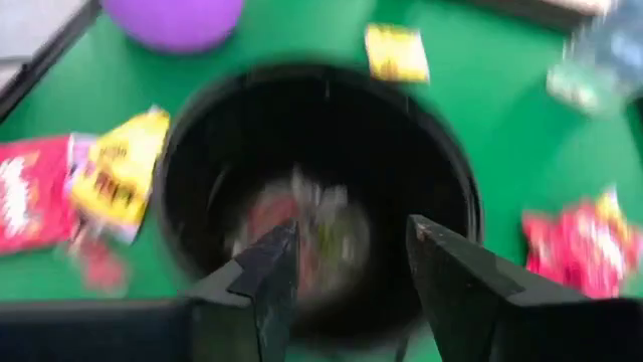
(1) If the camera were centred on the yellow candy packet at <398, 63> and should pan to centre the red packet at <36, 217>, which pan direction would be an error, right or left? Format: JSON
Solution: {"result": "right"}
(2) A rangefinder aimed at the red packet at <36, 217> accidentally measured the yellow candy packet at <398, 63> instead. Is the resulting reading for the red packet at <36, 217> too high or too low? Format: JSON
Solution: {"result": "too high"}
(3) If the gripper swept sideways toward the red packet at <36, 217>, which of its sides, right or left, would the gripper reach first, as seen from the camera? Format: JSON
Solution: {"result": "right"}
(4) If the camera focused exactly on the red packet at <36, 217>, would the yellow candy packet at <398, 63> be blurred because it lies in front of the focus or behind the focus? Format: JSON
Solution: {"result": "behind the focus"}
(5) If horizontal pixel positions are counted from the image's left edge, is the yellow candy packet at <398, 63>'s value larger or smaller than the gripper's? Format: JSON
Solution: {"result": "larger"}
